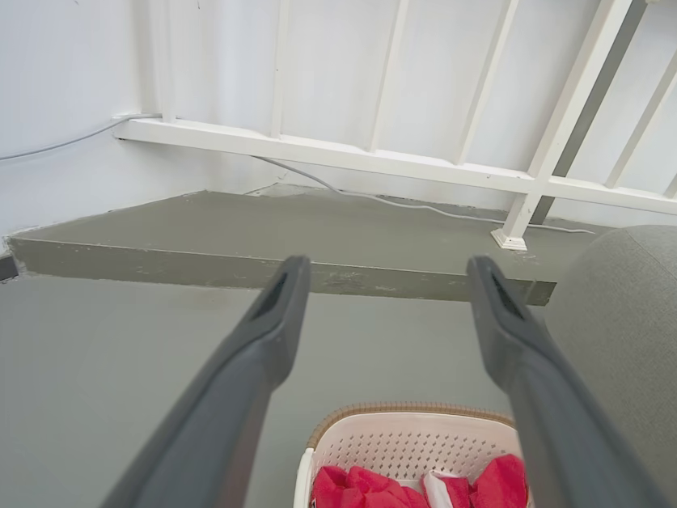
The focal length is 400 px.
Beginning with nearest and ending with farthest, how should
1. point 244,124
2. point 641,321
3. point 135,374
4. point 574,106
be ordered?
point 641,321 < point 135,374 < point 574,106 < point 244,124

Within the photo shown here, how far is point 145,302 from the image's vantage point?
0.73m

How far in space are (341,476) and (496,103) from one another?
90.6 centimetres

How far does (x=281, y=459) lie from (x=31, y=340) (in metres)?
0.43

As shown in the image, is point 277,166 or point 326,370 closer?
point 326,370

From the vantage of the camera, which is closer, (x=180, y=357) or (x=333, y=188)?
(x=180, y=357)

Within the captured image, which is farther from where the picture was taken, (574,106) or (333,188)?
(333,188)

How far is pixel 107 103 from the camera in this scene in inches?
27.52

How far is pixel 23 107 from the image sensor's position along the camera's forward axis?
615mm

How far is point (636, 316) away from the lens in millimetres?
489

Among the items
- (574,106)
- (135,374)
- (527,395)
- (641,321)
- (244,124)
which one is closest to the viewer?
(527,395)

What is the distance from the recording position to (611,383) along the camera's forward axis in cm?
51.2

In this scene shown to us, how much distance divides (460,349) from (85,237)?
71.5 cm

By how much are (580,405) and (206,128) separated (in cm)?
79.9

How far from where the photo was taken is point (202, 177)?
3.055 feet

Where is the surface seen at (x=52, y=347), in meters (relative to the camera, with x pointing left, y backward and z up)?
(0.436, -0.632, -0.143)

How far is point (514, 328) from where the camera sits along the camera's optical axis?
0.252 feet

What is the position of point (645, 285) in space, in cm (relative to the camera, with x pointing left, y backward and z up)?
(-41.1, -49.2, -4.2)

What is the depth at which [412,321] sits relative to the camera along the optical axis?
0.79m

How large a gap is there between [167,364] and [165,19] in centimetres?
55.7

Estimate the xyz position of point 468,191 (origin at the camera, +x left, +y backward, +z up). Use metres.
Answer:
(-0.366, -1.085, 0.177)

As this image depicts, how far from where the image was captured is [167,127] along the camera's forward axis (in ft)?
2.43

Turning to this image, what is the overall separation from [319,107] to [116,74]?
0.45 metres
